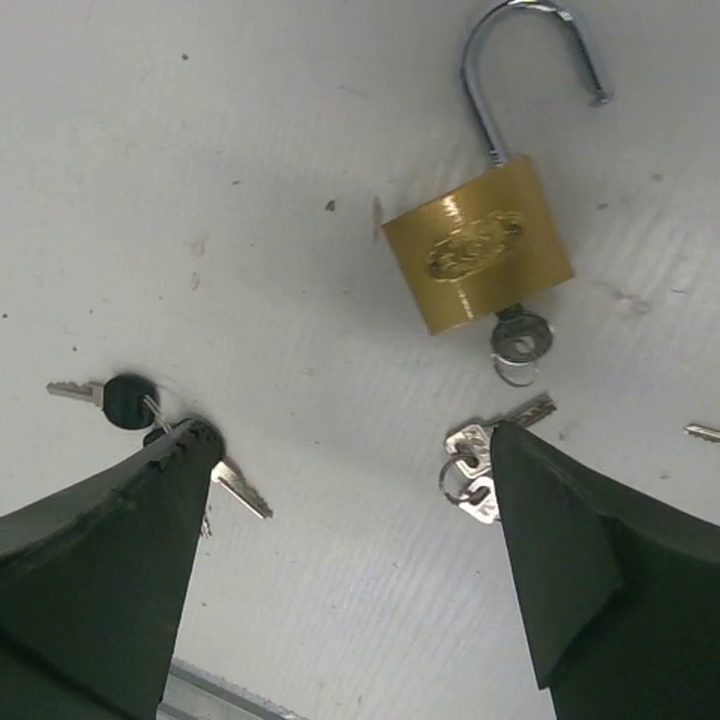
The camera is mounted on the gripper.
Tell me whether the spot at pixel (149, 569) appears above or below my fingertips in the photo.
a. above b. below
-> b
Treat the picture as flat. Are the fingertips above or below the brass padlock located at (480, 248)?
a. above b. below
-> b
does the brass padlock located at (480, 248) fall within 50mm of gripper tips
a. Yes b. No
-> b
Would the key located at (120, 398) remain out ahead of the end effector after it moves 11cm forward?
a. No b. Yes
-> a
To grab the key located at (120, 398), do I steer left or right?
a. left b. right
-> a
